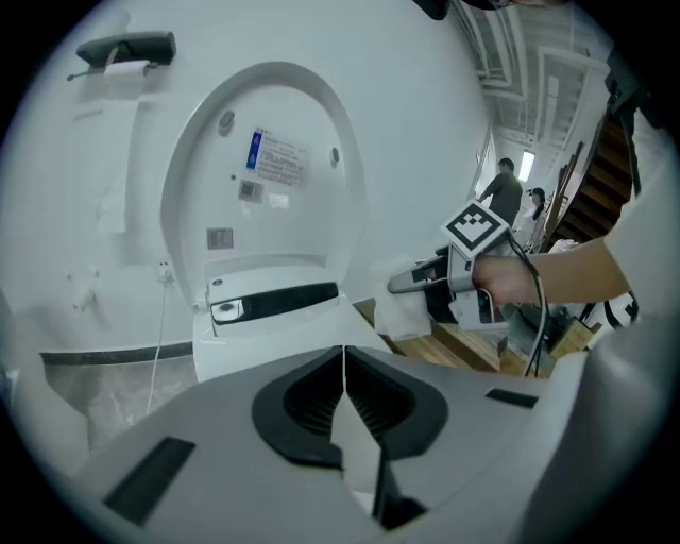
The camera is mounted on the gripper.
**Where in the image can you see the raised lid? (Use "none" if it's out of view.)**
(270, 171)

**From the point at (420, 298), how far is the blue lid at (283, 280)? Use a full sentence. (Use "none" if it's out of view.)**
none

